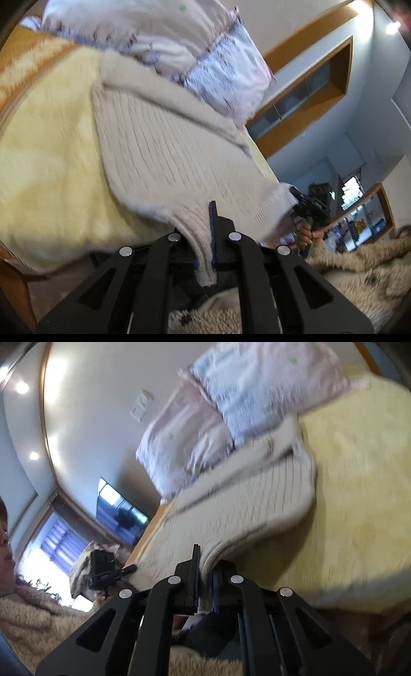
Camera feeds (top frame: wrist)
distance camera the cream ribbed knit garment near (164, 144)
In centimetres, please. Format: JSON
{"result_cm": 19.8}

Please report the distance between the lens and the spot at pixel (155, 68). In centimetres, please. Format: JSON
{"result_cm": 35.8}

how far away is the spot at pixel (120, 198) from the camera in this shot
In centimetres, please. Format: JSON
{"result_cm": 11.1}

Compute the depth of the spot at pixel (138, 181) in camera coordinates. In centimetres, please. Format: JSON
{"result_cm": 13.1}

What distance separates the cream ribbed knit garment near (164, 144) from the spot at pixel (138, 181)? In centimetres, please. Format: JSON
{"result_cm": 7.9}

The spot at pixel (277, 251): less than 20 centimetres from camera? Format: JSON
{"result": true}

